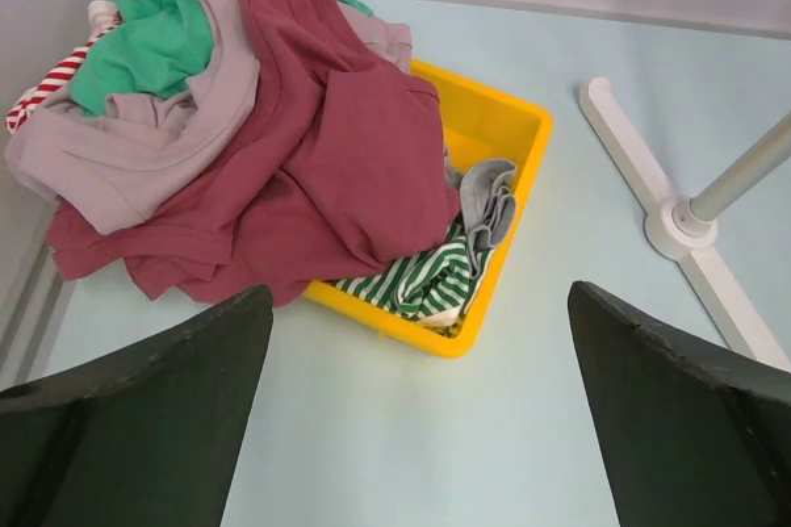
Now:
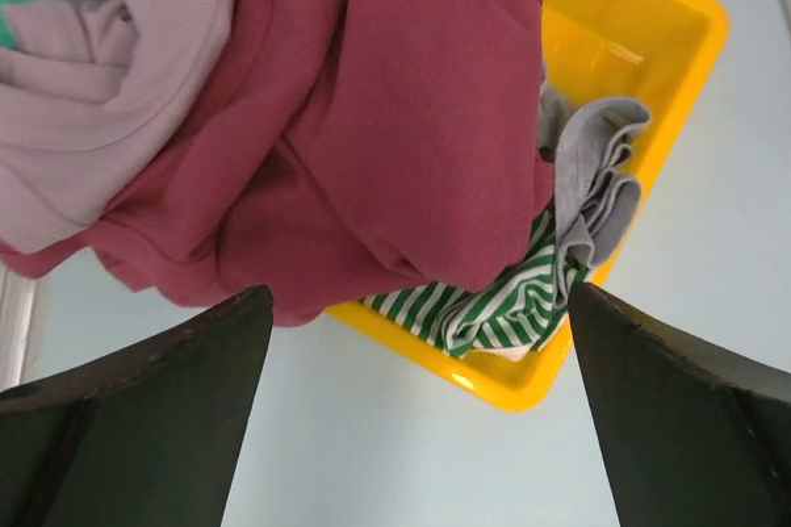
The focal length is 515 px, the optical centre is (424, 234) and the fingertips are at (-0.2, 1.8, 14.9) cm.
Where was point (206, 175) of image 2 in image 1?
[233, 182]
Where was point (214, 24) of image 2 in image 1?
[245, 100]
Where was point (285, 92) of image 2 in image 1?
[288, 136]
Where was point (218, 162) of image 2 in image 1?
[242, 174]
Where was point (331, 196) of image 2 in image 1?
[316, 196]
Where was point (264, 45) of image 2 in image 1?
[275, 112]
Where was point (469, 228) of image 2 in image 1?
[408, 212]
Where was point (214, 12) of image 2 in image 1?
[246, 94]
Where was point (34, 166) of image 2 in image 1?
[118, 177]
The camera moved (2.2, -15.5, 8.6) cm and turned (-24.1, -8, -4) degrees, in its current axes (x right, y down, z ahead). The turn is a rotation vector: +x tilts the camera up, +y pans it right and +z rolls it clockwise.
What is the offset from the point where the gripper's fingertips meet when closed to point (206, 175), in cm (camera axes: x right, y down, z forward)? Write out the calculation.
Match in image 1: (233, 182)
Lens distortion: small
Corrected for the turn = (233, 182) rotated by (24.1, 8, 4) degrees = (303, -67)
Parallax in y = -67 − 175 = -242 px
Pixels from centre = -67 − 234 = -301 px
Depth = (focal length × move down − pixels from centre × move ahead) / parallax = (515 × (-15.5) − (-301) × 8.6) / (-242) = (-7982.5 − (-2588.6)) / (-242) = -5393.9 / (-242) = 22.3 cm
Right of the camera = (x − centre x) × depth / focal length = (206 − 424) × 22.3 / 515 = -9.4 cm
Down from the camera = (y − centre y) × depth / focal length = (175 − 234) × 22.3 / 515 = -2.6 cm
Offset = (right, down, depth) − fingertips = (-9.4, -2.6, 22.3) − (-0.2, 1.8, 14.9) = (-9.2, -4.4, 7.4) cm
Between the fingers? no
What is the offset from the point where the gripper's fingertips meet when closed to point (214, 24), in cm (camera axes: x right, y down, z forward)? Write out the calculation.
Match in image 1: (245, 100)
Lens distortion: small
Corrected for the turn = (245, 100) rotated by (24.1, 8, 4) degrees = (311, -179)
Parallax in y = -179 − 24 = -203 px
Pixels from centre = -179 − 234 = -413 px
Depth = (focal length × move down − pixels from centre × move ahead) / parallax = (515 × (-15.5) − (-413) × 8.6) / (-203) = (-7982.5 − (-3551.8)) / (-203) = -4430.7 / (-203) = 21.8 cm
Right of the camera ≈ -9.0 cm
Down from the camera ≈ -9.0 cm
Offset = (right, down, depth) − fingertips = (-9.0, -9.0, 21.8) − (-0.2, 1.8, 14.9) = (-8.8, -10.8, 6.9) cm
Between the fingers? no
